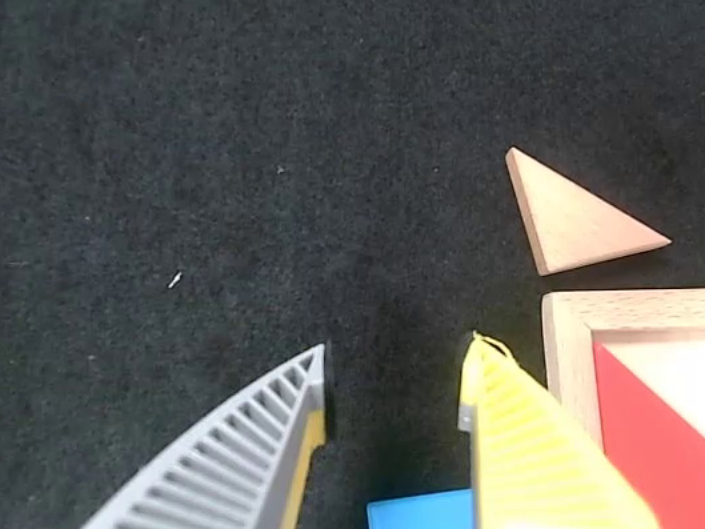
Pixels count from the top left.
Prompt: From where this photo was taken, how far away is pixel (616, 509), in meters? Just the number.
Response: 0.083

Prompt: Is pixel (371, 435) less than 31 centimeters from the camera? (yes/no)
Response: Yes

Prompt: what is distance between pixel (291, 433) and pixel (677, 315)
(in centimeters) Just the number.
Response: 11.2

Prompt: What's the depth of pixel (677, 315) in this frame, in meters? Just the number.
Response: 0.158

